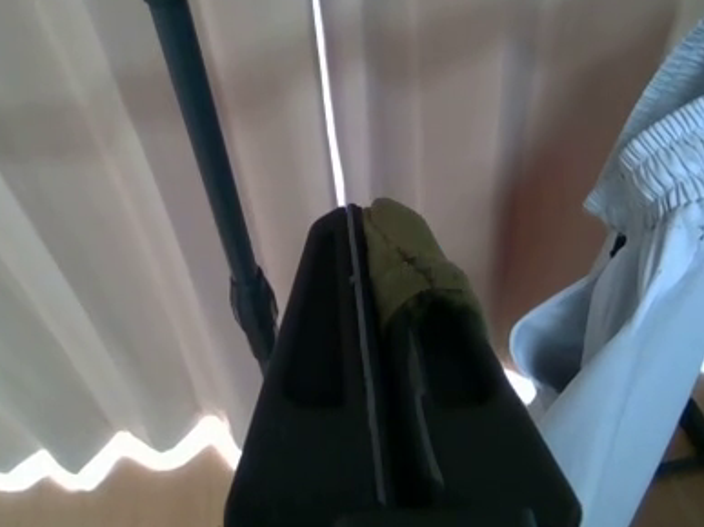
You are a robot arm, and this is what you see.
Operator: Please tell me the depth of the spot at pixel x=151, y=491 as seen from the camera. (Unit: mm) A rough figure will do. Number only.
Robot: 1119
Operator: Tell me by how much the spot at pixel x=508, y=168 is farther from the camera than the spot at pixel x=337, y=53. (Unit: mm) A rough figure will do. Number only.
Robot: 165
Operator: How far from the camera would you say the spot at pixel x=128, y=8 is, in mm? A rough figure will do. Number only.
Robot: 537
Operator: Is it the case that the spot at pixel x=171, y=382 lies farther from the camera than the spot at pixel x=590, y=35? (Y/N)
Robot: Y
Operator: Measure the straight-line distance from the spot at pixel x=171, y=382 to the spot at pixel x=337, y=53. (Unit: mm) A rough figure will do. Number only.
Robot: 671
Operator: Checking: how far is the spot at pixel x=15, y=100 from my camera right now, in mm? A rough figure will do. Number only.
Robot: 596
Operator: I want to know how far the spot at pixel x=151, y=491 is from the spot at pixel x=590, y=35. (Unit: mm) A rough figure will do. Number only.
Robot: 1058
